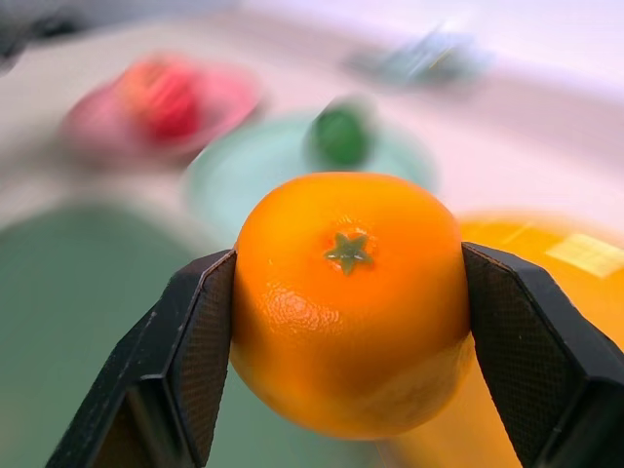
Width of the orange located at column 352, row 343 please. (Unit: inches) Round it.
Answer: I'd estimate 2 in.
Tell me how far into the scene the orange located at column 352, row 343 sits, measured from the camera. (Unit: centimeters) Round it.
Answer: Maybe 8 cm.
